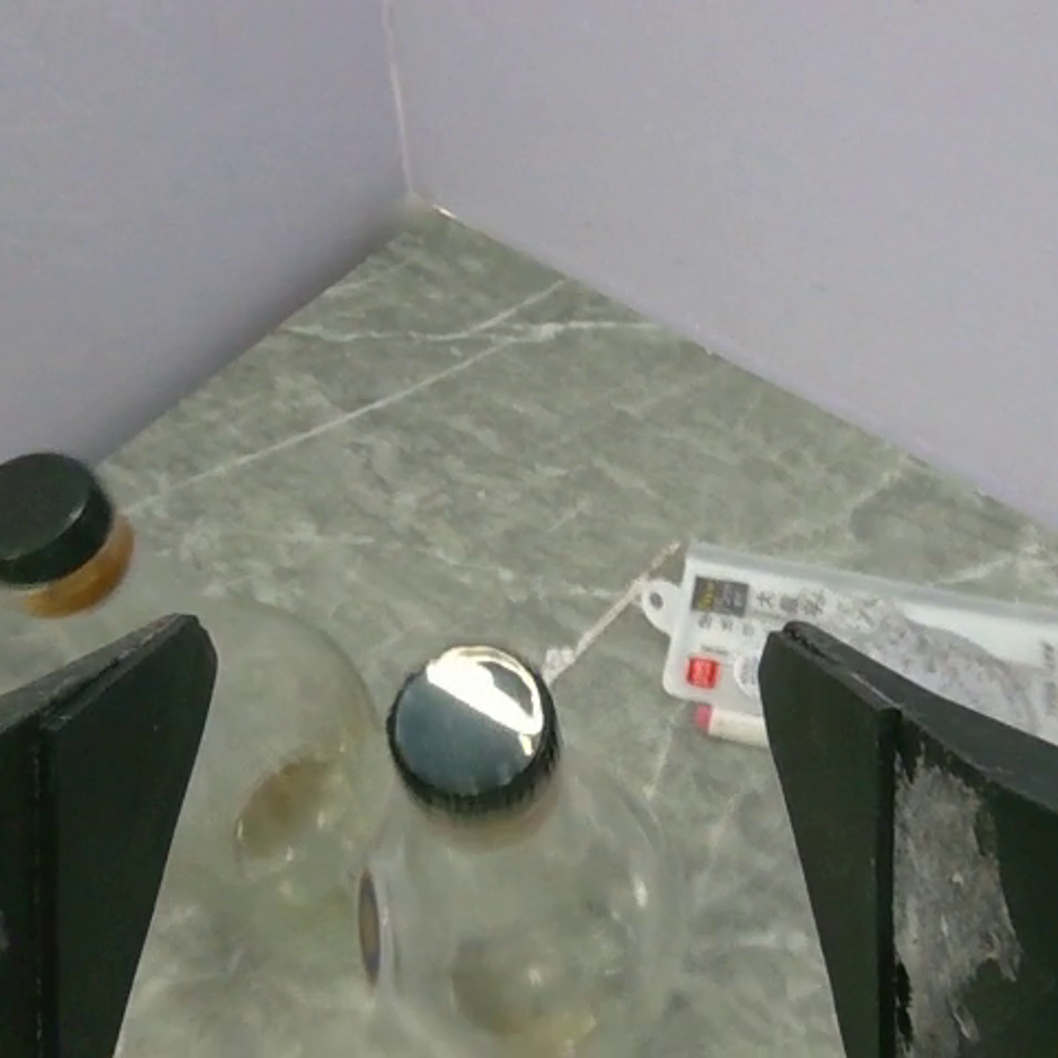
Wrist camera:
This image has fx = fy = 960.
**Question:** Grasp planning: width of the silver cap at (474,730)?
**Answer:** roughly 0.028 m

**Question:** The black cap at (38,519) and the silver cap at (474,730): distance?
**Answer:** Somewhere around 0.099 m.

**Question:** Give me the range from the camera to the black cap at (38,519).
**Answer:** The depth is 0.187 m.

